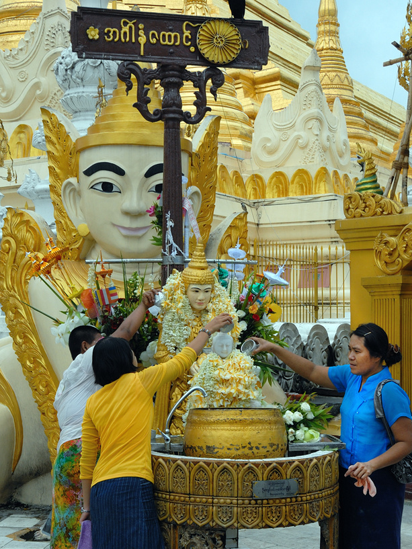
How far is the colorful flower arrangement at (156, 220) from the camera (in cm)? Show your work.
Edge pixels: (158, 196), (160, 246)
True size ~ 32.1 cm
Size in pixels = sqrt((160 - 158)**2 + (246 - 196)**2) = 50 px
Focal length ~ 760 px
Depth = focal length * true size / size in pixels = 760 * 32.1 / 50 = 487.9 cm
